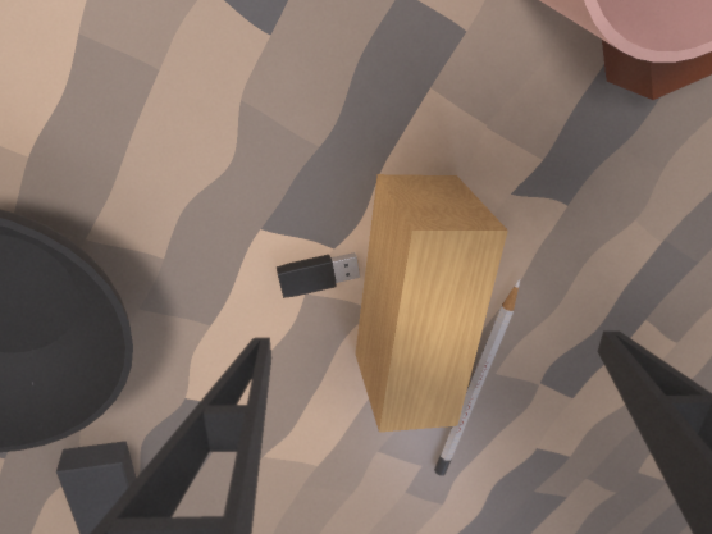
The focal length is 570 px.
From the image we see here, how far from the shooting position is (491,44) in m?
0.231

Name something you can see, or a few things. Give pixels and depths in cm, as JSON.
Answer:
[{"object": "plug", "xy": [316, 274], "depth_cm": 26.2}, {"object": "pencil", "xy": [478, 379], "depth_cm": 32.1}, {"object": "block", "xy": [424, 299], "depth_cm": 22.2}, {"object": "bowl", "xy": [23, 333], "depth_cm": 25.2}]

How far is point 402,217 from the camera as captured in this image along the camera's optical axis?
21.6cm

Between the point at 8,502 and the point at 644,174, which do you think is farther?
the point at 8,502

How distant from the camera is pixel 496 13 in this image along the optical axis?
0.740 ft

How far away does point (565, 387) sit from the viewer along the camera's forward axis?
1.147 ft

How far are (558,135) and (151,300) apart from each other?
0.202 meters

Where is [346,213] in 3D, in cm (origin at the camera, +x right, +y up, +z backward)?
(-0.5, 2.5, -25.8)

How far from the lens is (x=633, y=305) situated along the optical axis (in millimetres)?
325

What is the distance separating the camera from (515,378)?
13.26 inches

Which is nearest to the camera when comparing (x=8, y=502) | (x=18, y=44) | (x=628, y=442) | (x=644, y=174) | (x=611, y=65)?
(x=18, y=44)

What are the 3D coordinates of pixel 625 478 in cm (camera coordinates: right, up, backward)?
(19.5, -15.3, -41.4)

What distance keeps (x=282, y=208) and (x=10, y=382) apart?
0.146 m

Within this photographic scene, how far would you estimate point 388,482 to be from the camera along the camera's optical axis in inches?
14.29

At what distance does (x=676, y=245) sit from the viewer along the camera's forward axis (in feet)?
1.011

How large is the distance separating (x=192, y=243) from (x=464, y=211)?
0.119 metres

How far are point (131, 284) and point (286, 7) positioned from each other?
137mm

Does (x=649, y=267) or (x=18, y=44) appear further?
(x=649, y=267)
